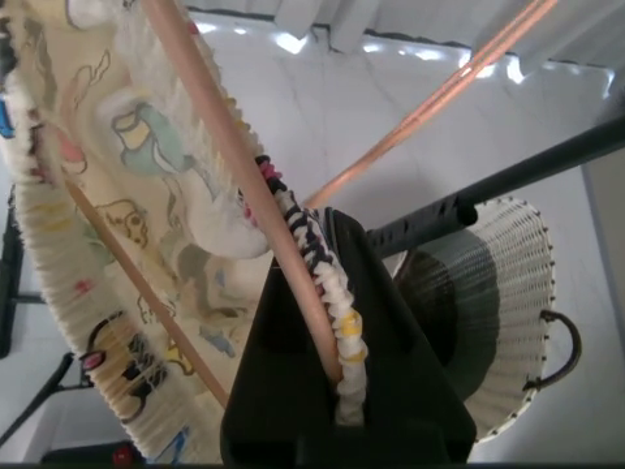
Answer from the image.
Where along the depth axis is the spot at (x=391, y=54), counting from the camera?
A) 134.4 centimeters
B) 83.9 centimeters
A
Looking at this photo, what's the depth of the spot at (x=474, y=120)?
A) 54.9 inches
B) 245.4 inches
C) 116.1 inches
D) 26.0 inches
A
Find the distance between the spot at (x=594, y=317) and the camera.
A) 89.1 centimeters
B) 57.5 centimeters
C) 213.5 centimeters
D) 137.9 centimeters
D
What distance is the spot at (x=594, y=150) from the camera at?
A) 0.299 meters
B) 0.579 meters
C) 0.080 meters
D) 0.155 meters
A
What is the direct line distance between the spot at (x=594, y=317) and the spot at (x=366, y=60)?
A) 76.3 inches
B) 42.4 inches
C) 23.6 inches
B
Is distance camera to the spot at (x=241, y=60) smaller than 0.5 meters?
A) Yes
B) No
B
